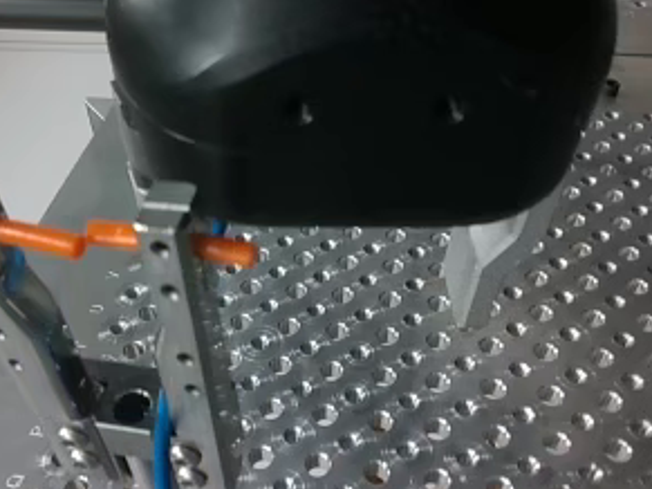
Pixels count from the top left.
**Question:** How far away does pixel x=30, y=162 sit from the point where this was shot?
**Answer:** 1548 millimetres.

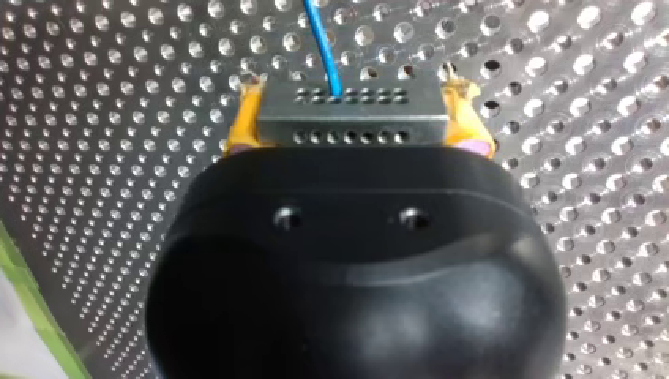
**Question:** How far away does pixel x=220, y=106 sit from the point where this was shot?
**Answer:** 288 millimetres.

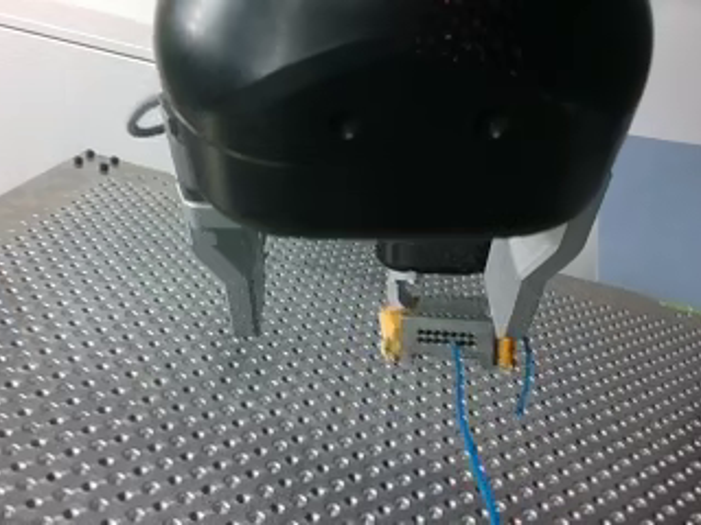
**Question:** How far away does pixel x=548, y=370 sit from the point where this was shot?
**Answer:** 584 millimetres.

